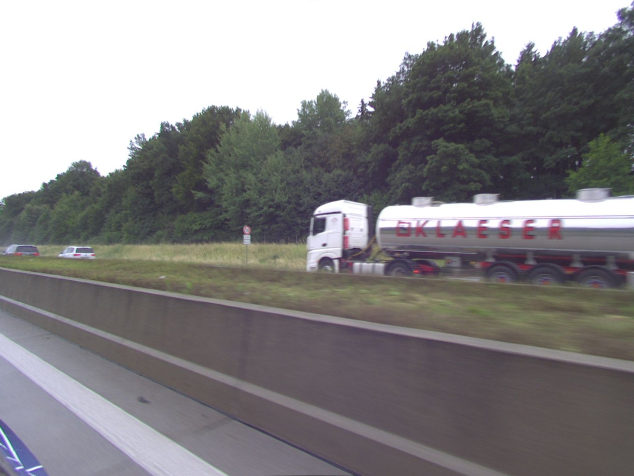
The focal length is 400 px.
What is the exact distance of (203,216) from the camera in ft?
228

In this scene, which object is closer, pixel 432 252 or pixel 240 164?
pixel 432 252

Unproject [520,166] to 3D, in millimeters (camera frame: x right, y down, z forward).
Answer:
(20947, -7127, 40754)

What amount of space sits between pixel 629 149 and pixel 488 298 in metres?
39.0

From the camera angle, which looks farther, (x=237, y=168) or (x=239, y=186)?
(x=237, y=168)

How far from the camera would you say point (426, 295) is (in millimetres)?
4325

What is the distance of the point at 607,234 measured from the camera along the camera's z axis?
38.5 ft

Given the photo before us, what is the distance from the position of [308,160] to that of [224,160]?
14.5 m

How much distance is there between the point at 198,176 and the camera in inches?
2792

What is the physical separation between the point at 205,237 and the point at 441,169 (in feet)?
139

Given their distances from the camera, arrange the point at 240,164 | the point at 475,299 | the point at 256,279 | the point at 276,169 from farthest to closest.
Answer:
the point at 240,164 → the point at 276,169 → the point at 256,279 → the point at 475,299

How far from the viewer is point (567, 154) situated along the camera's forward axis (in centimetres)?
3698

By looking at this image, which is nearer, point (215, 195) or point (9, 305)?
point (9, 305)

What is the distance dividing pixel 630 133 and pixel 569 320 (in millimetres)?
41904

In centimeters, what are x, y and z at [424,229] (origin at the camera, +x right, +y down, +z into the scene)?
(418, -32, 1544)

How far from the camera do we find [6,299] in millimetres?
8931

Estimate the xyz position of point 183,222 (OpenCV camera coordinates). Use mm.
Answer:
(-24159, -2715, 71304)

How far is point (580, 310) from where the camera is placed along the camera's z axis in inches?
131

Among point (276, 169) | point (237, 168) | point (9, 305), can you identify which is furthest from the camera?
point (237, 168)

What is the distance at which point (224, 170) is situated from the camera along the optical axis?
64.4m

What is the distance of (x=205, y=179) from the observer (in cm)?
6692

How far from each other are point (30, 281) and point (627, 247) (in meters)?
15.1

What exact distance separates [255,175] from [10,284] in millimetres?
56192
